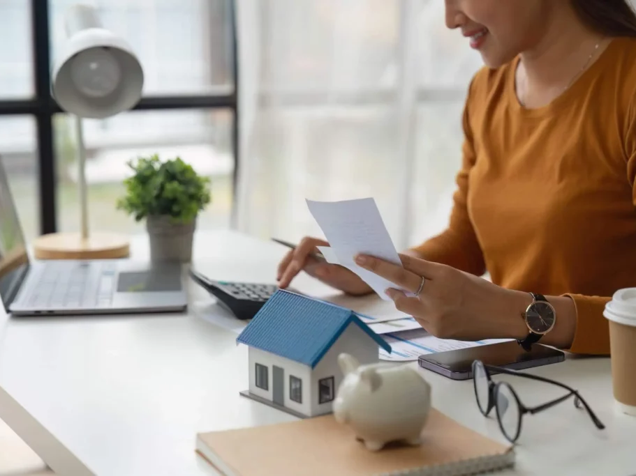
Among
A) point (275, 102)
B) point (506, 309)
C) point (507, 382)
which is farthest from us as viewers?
point (275, 102)

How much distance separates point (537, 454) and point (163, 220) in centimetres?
107

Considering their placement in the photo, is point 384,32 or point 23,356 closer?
point 23,356

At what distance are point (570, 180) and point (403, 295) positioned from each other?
17.6 inches

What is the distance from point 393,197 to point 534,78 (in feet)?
5.12

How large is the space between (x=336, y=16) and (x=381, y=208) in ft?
2.16

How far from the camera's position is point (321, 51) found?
2.93m

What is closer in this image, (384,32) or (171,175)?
(171,175)

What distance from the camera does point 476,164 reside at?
170 cm

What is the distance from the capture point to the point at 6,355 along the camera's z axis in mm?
1258

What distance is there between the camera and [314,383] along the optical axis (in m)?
0.97

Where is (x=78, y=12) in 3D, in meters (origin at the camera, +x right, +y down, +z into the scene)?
(-0.50, -0.47, 1.92)

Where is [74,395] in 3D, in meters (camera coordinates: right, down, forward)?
(-0.29, 0.19, 1.10)

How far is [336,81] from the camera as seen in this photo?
2964 mm

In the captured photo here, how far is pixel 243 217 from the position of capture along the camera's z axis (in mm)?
2933

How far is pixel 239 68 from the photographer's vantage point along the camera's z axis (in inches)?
113

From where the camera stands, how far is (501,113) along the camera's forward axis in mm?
1666

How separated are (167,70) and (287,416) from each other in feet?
7.30

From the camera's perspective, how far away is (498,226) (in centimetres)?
161

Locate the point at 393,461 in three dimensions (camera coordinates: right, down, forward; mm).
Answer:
(69, 204, 849)

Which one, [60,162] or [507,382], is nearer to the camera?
[507,382]

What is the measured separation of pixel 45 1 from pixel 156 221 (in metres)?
1.21

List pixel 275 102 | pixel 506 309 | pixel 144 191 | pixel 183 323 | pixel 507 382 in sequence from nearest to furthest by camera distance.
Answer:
pixel 507 382 < pixel 506 309 < pixel 183 323 < pixel 144 191 < pixel 275 102
